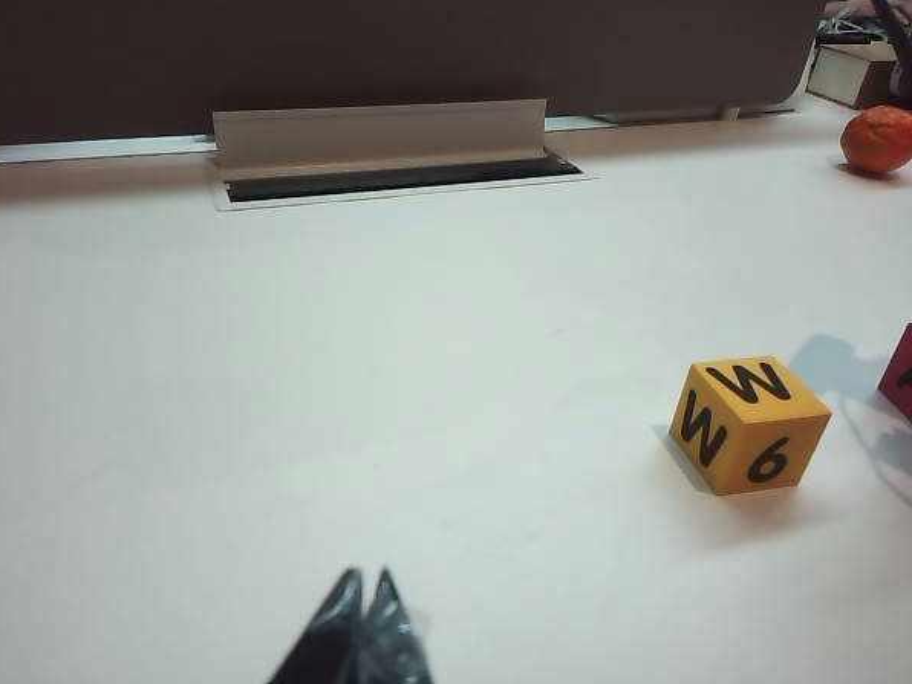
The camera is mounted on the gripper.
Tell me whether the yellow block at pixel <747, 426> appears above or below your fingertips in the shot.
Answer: above
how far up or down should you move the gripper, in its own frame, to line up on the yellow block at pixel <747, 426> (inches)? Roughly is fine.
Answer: 5in down
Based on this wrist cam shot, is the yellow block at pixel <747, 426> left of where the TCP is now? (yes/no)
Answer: no
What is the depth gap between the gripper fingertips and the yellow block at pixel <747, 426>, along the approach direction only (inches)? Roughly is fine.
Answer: 8in
